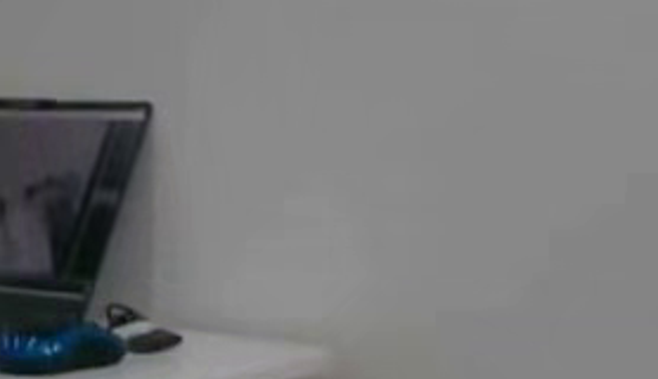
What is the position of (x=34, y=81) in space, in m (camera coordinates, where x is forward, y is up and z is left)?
(0.839, 0.101, 0.280)

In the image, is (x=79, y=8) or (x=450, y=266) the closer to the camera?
(x=450, y=266)

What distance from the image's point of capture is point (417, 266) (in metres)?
0.661

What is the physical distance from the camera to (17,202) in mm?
776

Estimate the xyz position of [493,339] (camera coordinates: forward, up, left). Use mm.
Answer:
(629, -124, -136)

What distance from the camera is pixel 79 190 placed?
2.487 ft

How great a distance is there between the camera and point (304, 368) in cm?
60.8

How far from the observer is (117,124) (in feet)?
2.558

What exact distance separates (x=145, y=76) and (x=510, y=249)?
0.382 metres

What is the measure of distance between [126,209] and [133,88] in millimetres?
113

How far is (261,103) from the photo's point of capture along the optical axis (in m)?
0.735

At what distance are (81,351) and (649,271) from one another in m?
0.413

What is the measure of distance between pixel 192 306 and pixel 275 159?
0.508 feet

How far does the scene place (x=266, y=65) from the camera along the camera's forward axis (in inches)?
29.03

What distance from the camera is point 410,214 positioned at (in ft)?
2.193

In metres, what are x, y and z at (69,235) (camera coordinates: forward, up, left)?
(0.738, -0.043, 0.223)

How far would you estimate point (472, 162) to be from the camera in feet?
2.137

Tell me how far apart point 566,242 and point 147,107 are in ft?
1.339

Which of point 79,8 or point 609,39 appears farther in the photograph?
point 79,8

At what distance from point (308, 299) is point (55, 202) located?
9.77 inches

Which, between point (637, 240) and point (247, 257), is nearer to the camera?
point (637, 240)
